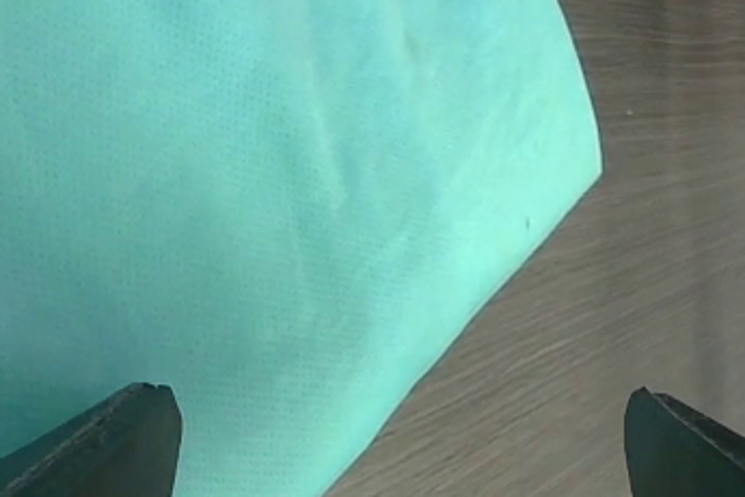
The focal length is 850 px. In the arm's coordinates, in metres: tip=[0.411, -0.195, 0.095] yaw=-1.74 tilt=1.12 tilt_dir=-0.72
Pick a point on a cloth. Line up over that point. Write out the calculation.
Cloth: pixel (173, 81)
Where the gripper would land: (262, 388)
Gap right in the picture ≈ -0.019 m
Gap up in the picture ≈ 0.060 m
Picture right, in the arm's axes = (cos(yaw), sin(yaw)) = (cos(-1.74), sin(-1.74)) = (-0.168, -0.986)
Picture up, in the arm's axes = (-sin(yaw), cos(yaw)) = (0.986, -0.168)
Move = gap right · picture right + gap up · picture up = -0.019 · (-0.168, -0.986) + 0.060 · (0.986, -0.168) = (0.062, 0.009) m
Goal = tip + move = (0.411, -0.195) + (0.062, 0.009) = (0.473, -0.186) m
Distance to move = √(0.062² + 0.009²) = 0.063 m
Lined up to begin with (within 0.02 m)? 0.063 ≥ 0.02, so no
